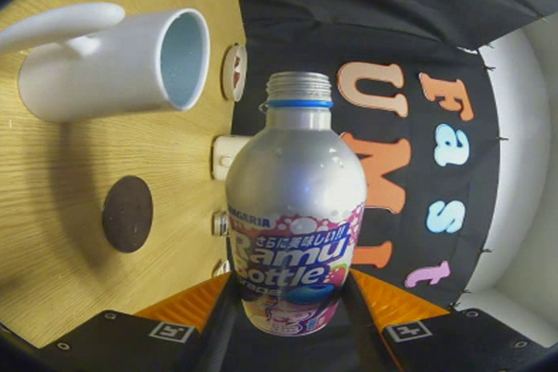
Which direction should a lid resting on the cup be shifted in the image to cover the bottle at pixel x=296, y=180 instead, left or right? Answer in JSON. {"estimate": "right"}
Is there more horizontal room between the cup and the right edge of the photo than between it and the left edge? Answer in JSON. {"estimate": "yes"}
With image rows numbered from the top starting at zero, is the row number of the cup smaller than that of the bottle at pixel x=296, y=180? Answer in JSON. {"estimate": "yes"}
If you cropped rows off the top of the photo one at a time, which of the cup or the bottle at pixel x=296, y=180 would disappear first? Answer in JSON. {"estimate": "the cup"}
